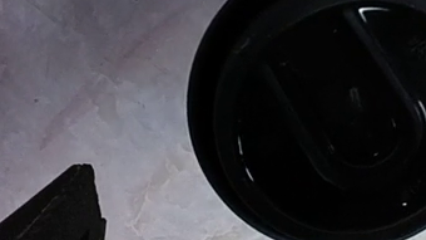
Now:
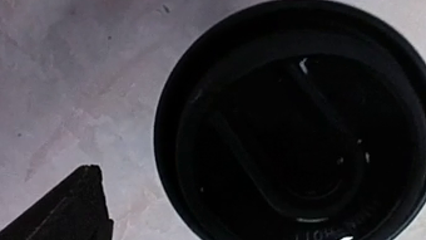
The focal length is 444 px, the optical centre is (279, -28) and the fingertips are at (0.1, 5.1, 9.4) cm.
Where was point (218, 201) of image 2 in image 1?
[259, 164]
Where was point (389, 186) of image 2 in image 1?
out of view
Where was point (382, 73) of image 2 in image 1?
out of view
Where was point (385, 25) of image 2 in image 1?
out of view
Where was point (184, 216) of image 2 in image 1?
[218, 182]
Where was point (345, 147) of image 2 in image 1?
[404, 106]
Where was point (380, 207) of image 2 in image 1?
out of view
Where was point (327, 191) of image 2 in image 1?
[381, 159]
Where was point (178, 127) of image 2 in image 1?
[218, 82]
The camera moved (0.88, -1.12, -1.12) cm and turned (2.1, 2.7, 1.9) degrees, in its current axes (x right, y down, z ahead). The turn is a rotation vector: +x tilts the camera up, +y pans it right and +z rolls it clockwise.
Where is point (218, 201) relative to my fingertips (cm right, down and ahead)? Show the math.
In image 1: (259, 164)
Lens distortion: too large to triangulate
Depth ≈ 11.2 cm
Right of the camera ≈ -1.7 cm
Down from the camera ≈ 6.4 cm
From the fingertips = (right, down, depth) - fingertips = (-1.7, 6.4, 11.2) - (0.1, 5.1, 9.4) = (-1.8, 1.3, 1.8) cm
If I closed now, would that point be between the fingertips? no
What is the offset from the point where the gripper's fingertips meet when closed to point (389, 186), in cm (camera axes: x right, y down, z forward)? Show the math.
In image 1: out of view, so can't triangulate
Depth ≈ 11.1 cm
Right of the camera ≈ 3.0 cm
Down from the camera ≈ 5.9 cm
From the fingertips = (right, down, depth) - fingertips = (3.0, 5.9, 11.1) - (0.1, 5.1, 9.4) = (2.9, 0.8, 1.7) cm
If I closed now, would that point be between the fingertips? maybe
